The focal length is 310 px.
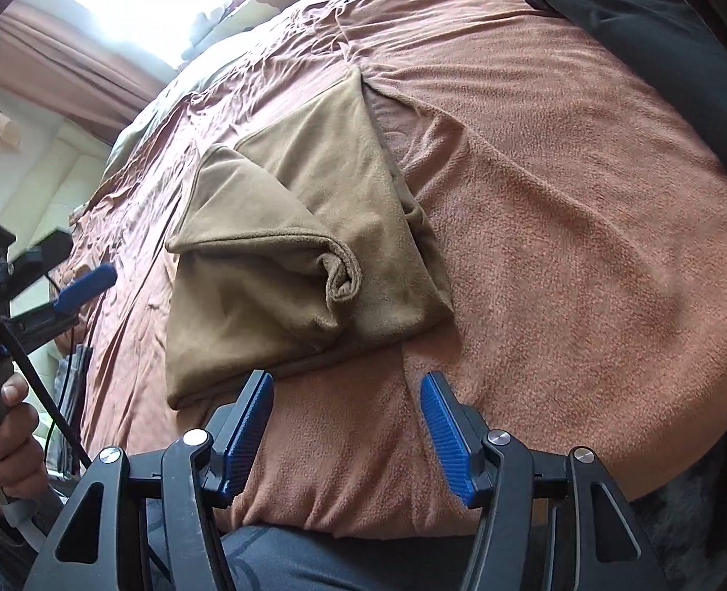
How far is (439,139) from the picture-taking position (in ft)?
0.594

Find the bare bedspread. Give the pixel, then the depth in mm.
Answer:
[553, 220], 128 mm

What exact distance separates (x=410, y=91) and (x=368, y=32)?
0.212 m

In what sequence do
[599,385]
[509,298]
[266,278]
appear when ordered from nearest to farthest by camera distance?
[599,385] < [509,298] < [266,278]

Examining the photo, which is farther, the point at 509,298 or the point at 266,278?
the point at 266,278

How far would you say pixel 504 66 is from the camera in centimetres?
17.8

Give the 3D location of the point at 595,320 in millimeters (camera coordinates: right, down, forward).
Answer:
(92, 10, 104)

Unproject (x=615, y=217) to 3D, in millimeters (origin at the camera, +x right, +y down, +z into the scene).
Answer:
(115, -35, 110)

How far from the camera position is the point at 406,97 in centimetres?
21.5

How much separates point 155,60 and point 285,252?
1807 millimetres

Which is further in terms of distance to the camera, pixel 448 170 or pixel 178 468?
pixel 448 170

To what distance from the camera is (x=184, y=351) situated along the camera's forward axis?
7.78 inches

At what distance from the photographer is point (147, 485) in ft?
0.190

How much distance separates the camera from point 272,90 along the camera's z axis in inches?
16.30

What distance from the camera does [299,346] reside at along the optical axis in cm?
16.2

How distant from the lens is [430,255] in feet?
0.505

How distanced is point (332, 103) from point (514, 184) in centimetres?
18.2

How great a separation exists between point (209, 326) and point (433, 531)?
0.586 ft

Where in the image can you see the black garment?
(655,32)
